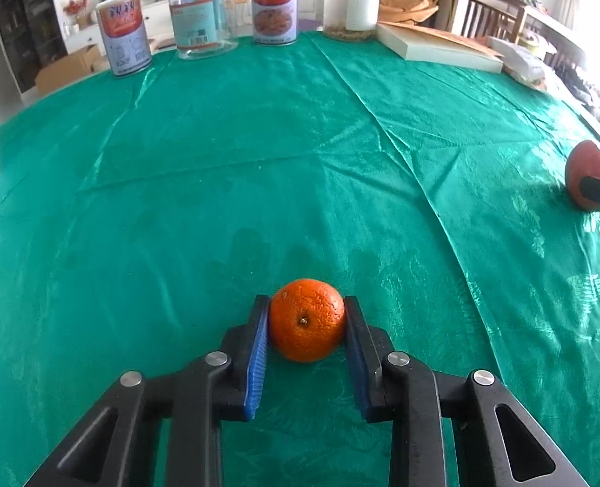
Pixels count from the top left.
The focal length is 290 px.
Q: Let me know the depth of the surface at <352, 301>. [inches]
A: 4.3in
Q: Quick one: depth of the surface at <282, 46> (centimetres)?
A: 31.3cm
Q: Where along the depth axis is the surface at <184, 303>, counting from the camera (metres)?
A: 0.128m
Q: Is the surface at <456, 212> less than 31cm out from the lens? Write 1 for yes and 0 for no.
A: 1
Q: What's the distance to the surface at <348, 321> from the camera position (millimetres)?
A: 99mm
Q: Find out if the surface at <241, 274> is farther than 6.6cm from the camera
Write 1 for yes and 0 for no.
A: 1
